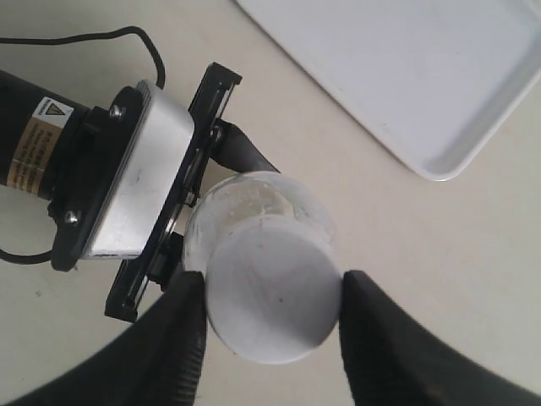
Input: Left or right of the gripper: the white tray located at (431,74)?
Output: Right
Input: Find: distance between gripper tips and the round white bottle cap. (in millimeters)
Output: 8 mm
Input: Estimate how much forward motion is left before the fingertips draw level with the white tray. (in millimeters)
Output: 285 mm
